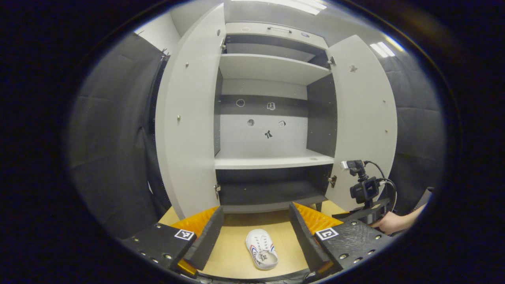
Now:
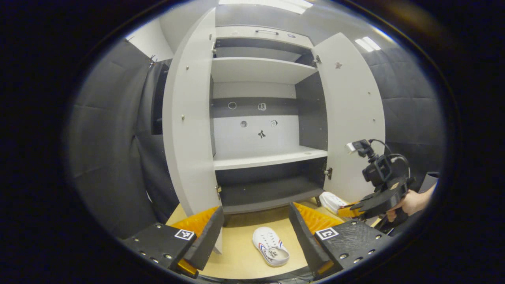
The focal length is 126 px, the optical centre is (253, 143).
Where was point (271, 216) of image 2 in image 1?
[269, 218]
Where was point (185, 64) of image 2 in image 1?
[184, 61]
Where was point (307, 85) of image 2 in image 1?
[320, 87]
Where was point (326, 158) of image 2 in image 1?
[331, 165]
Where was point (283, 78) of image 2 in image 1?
[295, 78]
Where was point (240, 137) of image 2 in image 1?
[246, 136]
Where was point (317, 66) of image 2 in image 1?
[330, 68]
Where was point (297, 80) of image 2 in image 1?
[309, 81]
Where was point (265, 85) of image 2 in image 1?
[276, 83]
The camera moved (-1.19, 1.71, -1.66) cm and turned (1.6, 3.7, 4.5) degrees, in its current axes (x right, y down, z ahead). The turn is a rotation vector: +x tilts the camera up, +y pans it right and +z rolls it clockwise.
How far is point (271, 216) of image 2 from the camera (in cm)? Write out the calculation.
In image 1: (269, 218)
Lens distortion: too large to triangulate
Depth ≈ 48.9 cm
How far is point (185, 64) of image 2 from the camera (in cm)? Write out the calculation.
In image 1: (184, 61)
Lens distortion: too large to triangulate
Depth ≈ 14.5 cm
